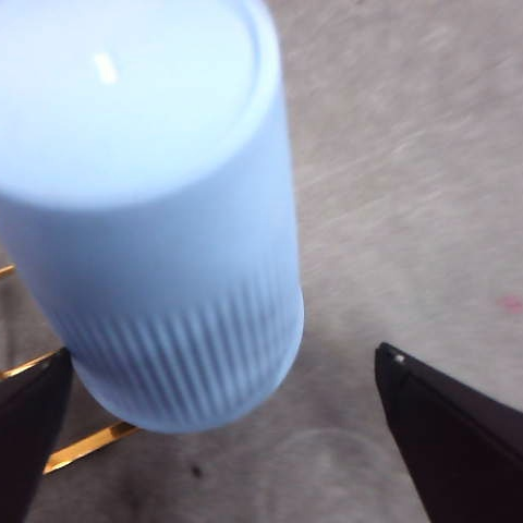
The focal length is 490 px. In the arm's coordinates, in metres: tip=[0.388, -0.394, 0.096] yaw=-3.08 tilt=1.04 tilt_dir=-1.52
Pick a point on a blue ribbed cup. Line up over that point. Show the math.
Blue ribbed cup: at (113, 131)
Going straight down, the gripper lands at: (224, 362)
Error right in the picture ≈ -0.019 m
Error up in the picture ≈ 0.004 m
Picture right, in the arm's axes = (cos(yaw), sin(yaw)) = (cos(-3.08), sin(-3.08)) = (-0.998, -0.062)
Picture up, in the arm's axes = (-sin(yaw), cos(yaw)) = (0.062, -0.998)
Move = error right × picture right + error up × picture up = -0.019 × (-0.998, -0.062) + 0.004 × (0.062, -0.998) = (0.019, -0.003) m
Target = tip + move = (0.388, -0.394) + (0.019, -0.003) = (0.407, -0.397) m
Length of the move = √(0.019² + (-0.003)²) = 0.019 m
Already lined up (within 0.02 m)? 0.019 < 0.02, so yes
